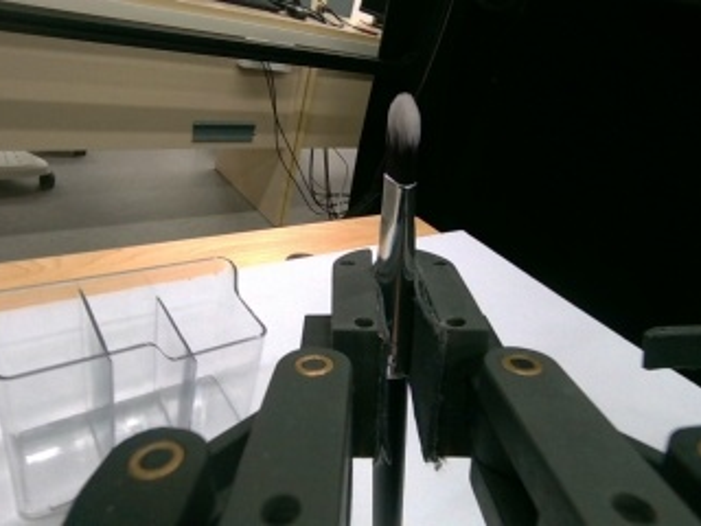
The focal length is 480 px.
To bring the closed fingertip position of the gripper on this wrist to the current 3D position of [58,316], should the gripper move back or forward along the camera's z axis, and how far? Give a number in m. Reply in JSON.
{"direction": "forward", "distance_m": 0.125}

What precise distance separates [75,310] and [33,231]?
4.866 ft

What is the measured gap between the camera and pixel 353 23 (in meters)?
1.852

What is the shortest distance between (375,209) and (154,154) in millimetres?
1157

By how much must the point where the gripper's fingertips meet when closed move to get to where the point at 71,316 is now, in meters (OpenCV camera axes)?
(-0.152, 0.020, 0.129)

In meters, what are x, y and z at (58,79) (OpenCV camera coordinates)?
(-0.738, -0.462, 1.176)

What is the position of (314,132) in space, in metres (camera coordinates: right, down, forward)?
(-0.135, -0.484, 1.765)

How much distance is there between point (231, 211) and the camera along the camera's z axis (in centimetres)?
188.1

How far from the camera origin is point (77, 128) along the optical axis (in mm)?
1265

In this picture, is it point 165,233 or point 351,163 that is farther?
point 351,163

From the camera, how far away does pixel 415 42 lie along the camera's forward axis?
1431 mm

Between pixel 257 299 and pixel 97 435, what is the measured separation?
0.213 m

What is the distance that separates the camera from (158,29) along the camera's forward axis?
38.55 inches

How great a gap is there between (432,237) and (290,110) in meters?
1.161

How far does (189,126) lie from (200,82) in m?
0.138

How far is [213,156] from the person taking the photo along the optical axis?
230.0 centimetres

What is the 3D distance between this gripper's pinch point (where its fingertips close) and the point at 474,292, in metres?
0.445

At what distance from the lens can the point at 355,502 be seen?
0.936 feet

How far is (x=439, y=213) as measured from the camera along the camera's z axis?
1703 mm

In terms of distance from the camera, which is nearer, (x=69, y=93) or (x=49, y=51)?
(x=49, y=51)

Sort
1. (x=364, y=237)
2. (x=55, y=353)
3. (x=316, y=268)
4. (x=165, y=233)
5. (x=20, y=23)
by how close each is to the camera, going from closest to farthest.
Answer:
(x=55, y=353), (x=316, y=268), (x=364, y=237), (x=20, y=23), (x=165, y=233)

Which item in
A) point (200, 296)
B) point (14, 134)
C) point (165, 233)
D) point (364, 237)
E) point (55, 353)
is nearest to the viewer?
point (55, 353)

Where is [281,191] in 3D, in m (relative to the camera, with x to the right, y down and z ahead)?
(-0.261, -0.268, 1.794)

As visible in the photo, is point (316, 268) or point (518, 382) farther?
point (316, 268)

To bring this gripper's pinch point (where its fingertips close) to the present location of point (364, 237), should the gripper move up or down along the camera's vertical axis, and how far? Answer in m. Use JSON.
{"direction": "up", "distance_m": 0.041}

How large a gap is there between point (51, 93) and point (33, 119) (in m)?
0.082

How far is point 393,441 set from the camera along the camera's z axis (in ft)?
0.317
